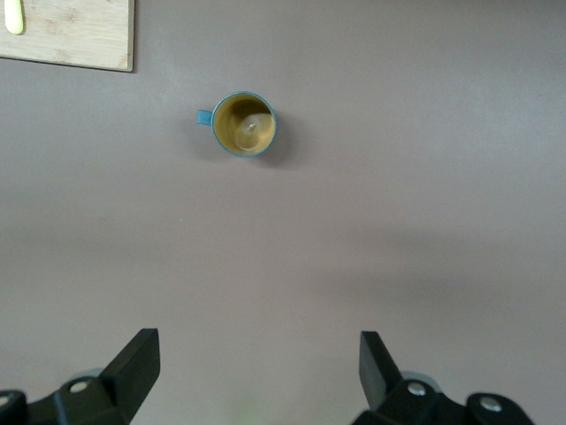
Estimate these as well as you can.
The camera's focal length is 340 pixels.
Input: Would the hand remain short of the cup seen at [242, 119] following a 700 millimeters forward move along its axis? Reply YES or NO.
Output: NO
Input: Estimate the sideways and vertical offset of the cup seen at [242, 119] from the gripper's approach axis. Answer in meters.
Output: left by 0.051 meters, then up by 0.161 meters
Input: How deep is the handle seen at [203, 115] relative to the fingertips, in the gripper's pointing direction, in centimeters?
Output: around 30.4 centimeters
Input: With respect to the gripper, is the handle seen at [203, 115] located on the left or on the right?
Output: left
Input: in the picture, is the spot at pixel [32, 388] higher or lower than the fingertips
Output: lower
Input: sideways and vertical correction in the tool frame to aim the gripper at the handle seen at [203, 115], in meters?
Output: left by 0.093 meters, then up by 0.154 meters
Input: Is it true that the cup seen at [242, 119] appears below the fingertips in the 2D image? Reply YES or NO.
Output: NO
